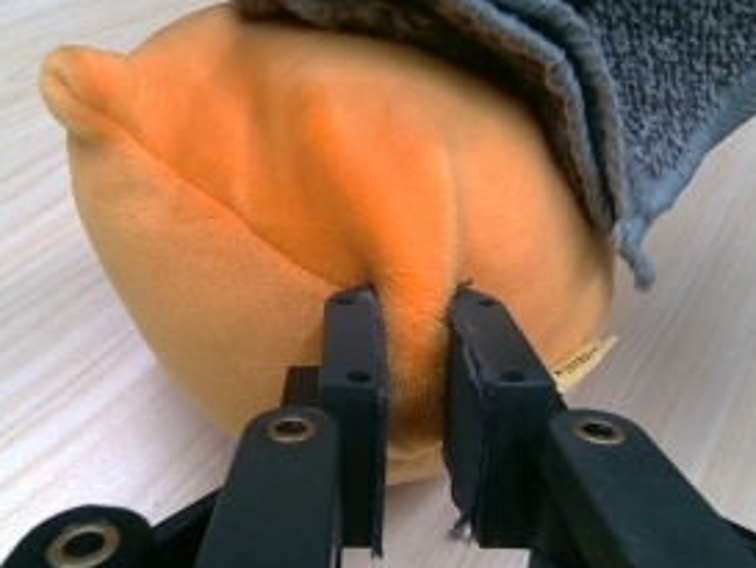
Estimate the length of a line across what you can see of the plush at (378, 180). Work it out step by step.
Actual size ≈ 8.9 cm
Edge pixels: (140, 326), (516, 97)
Size in pixels = √((516 − 140)² + (326 − 97)²) = 440 px
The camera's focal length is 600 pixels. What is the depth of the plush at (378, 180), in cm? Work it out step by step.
Depth = focal length × actual size / size in pixels = 600 × 8.9 / 440 = 12.1 cm
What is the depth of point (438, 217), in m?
0.093
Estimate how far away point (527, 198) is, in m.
0.119
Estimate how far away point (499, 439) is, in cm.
7.7
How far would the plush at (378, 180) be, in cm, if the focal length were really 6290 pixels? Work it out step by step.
Depth = focal length × actual size / size in pixels = 6290 × 8.9 / 440 = 127.2 cm
